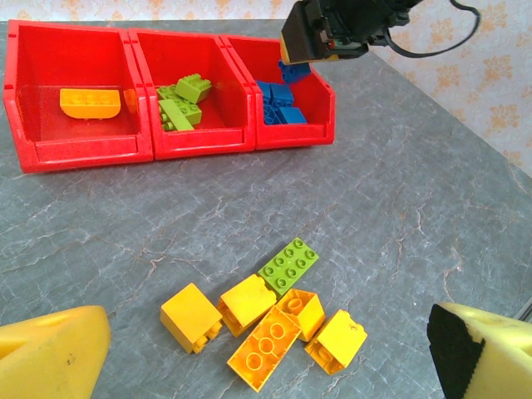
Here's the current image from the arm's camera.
In the image from the wrist camera, what shift lines the gripper up on the bright red three-bin plastic tray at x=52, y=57, in millimetres?
257 millimetres left, then 57 millimetres up

Please say if the blue brick at x=296, y=72 is on the left or right of the tool.
Right

Where's the green brick at x=283, y=270 relative to the claw, left or right?
Right

Along the approach direction, how far is the green brick at x=283, y=270 past the fingertips, in millimetres?
Roughly 187 millimetres

how about the blue brick at x=296, y=72, up or down from the tool axis in the gripper cam?
Up

How far ahead of your fingertips is the bright red three-bin plastic tray, counting only the way the gripper faces, in millimetres?
Roughly 351 millimetres

